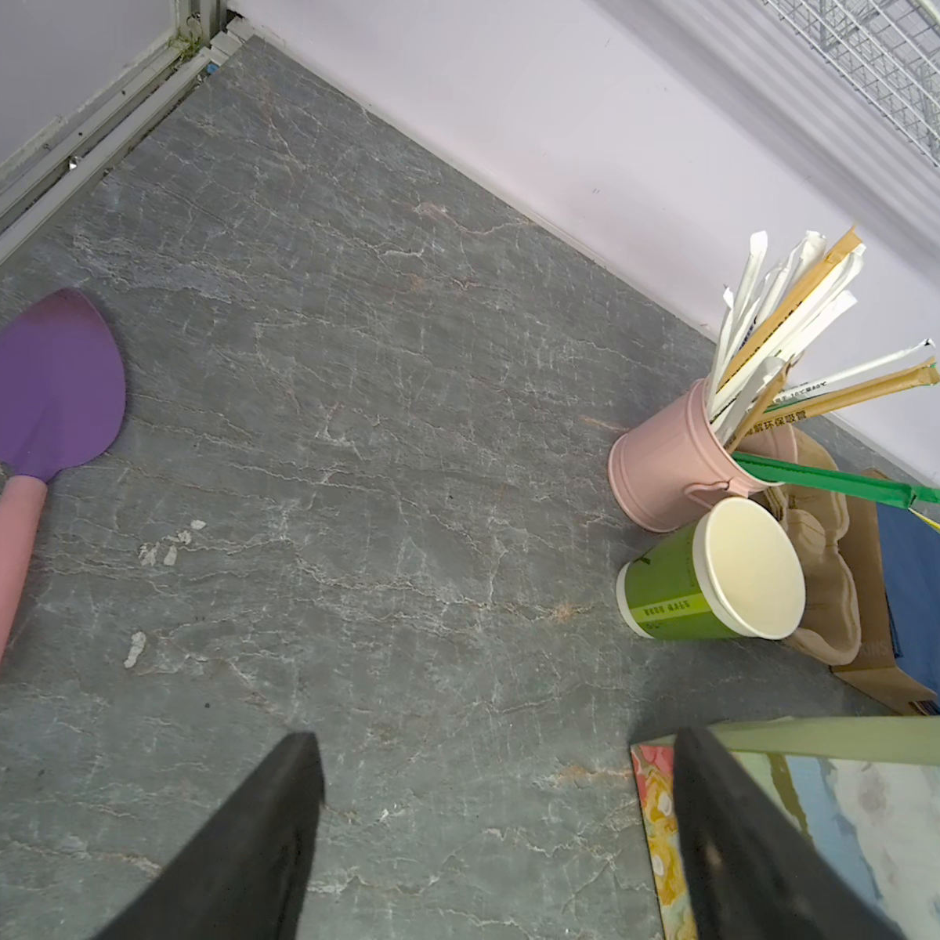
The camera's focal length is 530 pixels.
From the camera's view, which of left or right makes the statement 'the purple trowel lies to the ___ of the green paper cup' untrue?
right
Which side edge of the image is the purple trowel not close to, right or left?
right
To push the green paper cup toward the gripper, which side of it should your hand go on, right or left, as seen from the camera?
right
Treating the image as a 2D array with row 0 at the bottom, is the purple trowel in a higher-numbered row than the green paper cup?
yes
